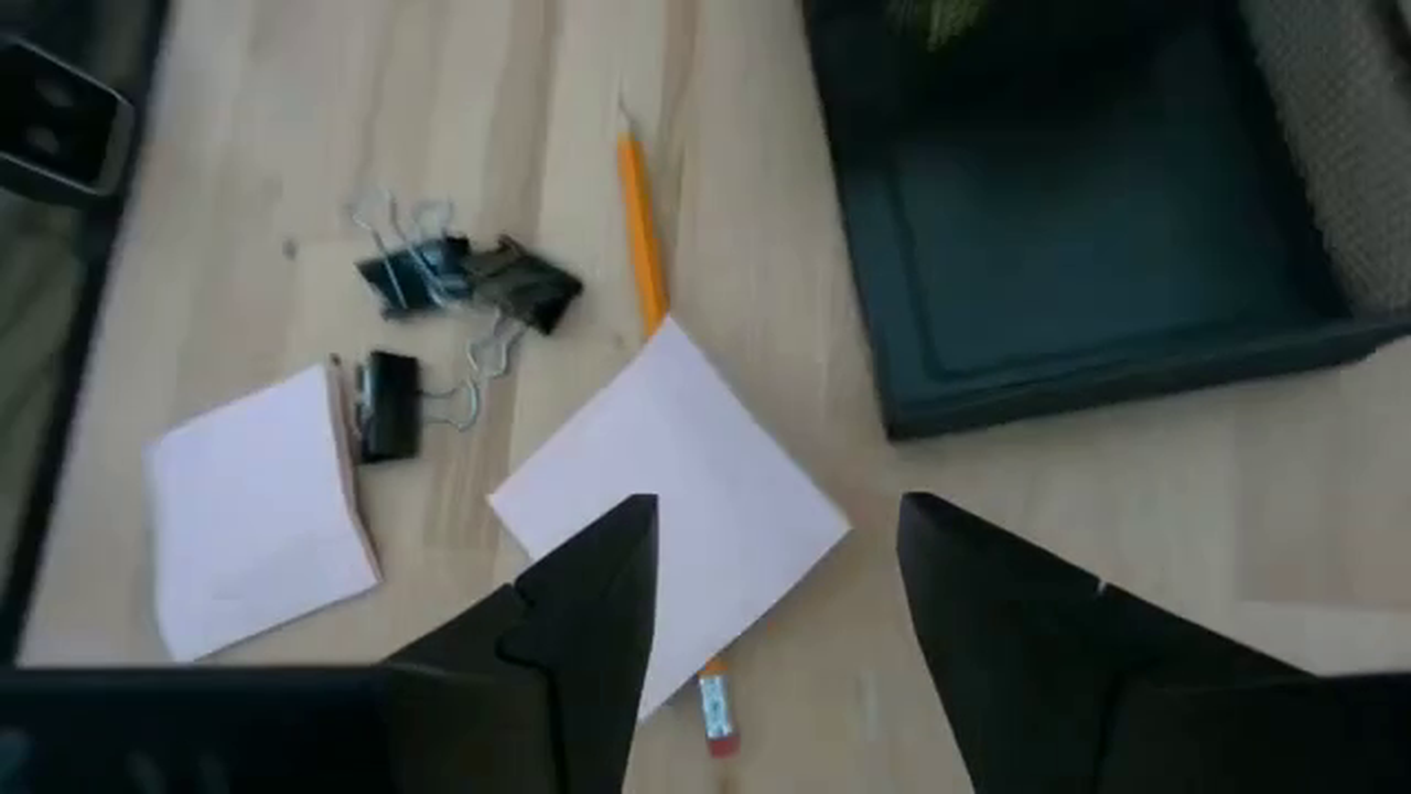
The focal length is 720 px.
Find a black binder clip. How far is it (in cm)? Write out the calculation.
Pixel: (389, 373)
Endpoints: (356, 406), (479, 406)
Span in the image = 479 - 356 = 123 px
Real span ≈ 3.8 cm
Depth = focal length × real span / span in the image = 720 × 3.8 / 123 = 22.2 cm
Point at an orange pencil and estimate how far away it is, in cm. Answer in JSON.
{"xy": [722, 737], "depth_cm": 17.7}
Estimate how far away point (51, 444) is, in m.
0.264
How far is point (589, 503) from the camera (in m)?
0.194
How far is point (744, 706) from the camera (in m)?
0.179
